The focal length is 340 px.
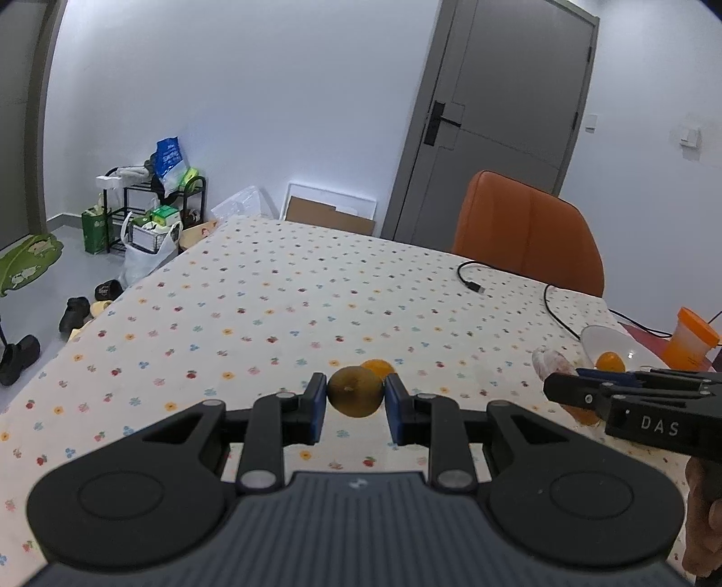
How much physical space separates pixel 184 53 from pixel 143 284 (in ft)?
5.988

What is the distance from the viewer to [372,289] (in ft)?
1.230

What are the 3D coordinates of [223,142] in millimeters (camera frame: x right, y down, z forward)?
(-716, -842, 1531)

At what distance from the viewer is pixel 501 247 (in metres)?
0.654

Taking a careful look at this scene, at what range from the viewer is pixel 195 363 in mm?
216

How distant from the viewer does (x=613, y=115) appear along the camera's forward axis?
3.447 ft

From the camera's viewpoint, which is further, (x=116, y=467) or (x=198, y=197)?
(x=198, y=197)

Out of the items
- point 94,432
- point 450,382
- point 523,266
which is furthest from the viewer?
point 523,266

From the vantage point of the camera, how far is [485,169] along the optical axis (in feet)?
5.029

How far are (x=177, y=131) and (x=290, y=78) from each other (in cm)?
70.1

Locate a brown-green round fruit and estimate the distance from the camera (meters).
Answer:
[354, 397], 0.145 meters

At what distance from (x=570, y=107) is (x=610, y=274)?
3.149 ft

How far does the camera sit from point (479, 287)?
0.437 m

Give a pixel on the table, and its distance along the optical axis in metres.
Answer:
[270, 289], 0.327 metres

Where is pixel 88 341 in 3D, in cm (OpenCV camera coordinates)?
(-20.8, 3.0, 19.5)

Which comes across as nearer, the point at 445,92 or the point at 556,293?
the point at 556,293

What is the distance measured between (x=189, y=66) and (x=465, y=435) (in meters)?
2.030

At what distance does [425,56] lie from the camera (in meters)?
1.290

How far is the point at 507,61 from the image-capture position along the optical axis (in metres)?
1.247
